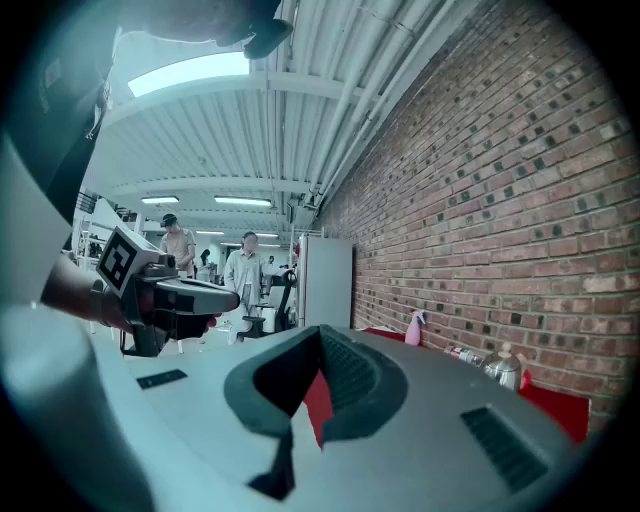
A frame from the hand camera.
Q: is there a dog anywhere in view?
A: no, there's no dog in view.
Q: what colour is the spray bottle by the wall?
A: pink
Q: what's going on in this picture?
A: a gripper with dark jaws is in the foreground of a large indoor workspace, with a brick wall on the right and a few people in the background.
Q: Which of the point at 284,229 or the point at 275,299 is the shorter distance from the camera?
A: The point at 275,299
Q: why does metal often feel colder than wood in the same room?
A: metal conducts heat away from your skin faster than wood does.
